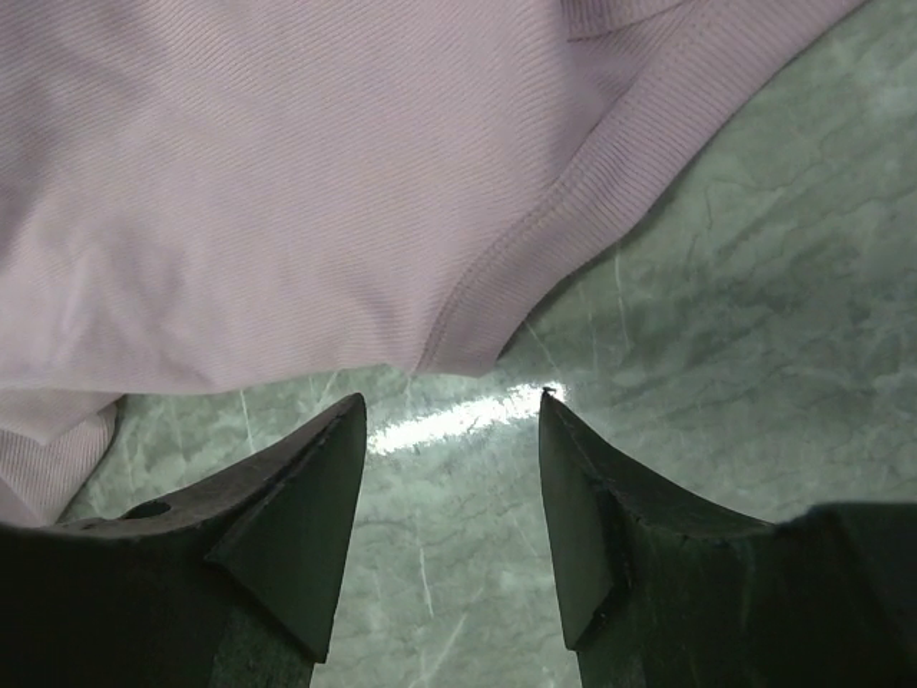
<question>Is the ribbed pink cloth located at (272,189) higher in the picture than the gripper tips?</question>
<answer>Yes.</answer>
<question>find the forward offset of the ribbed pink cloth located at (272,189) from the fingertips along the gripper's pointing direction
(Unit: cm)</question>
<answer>Approx. 8.4 cm.</answer>
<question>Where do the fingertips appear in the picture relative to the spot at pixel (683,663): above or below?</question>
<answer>Above.</answer>
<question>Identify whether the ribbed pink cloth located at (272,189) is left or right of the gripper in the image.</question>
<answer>Left.</answer>
